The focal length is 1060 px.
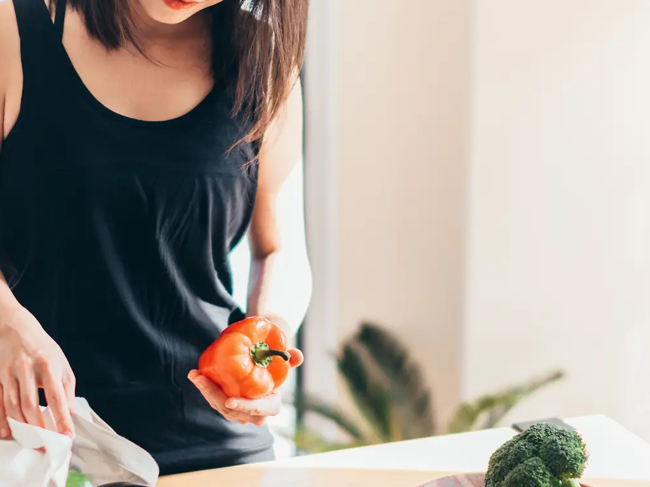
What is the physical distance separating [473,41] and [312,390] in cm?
112

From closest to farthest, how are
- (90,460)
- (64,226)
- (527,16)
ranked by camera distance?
(90,460) < (64,226) < (527,16)

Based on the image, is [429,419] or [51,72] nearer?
[51,72]

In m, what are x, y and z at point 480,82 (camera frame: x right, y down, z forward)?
(0.38, -0.40, 2.62)

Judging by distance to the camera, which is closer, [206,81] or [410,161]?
[206,81]

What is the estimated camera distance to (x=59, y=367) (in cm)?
120

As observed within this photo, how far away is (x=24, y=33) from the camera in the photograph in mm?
1378

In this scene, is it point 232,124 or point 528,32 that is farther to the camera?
point 528,32

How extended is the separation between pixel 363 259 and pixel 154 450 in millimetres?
1480

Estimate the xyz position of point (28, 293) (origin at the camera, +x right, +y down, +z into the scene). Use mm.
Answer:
(-421, 71, 1479)

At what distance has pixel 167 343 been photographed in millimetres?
1507

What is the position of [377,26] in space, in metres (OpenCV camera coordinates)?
(0.14, -0.57, 2.75)

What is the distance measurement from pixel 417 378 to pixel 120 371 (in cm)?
153

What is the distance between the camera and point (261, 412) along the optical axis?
52.1 inches

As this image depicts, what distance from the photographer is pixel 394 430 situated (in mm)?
2820

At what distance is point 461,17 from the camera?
9.07 ft

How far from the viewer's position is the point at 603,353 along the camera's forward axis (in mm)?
2793

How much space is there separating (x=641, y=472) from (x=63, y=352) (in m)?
0.78

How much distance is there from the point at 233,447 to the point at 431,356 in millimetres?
1478

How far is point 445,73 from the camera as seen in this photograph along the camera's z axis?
2.80 metres

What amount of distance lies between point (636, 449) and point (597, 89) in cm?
135

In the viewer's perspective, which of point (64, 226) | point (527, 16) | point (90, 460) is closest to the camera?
point (90, 460)

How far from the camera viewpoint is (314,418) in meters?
3.09
